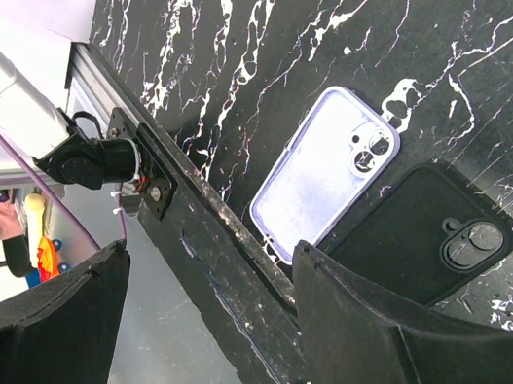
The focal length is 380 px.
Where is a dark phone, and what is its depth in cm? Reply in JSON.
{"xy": [432, 234], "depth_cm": 25.4}
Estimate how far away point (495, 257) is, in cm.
22.9
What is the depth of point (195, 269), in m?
0.482
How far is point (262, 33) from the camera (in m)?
0.356
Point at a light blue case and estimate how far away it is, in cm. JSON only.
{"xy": [344, 144], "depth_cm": 30.0}
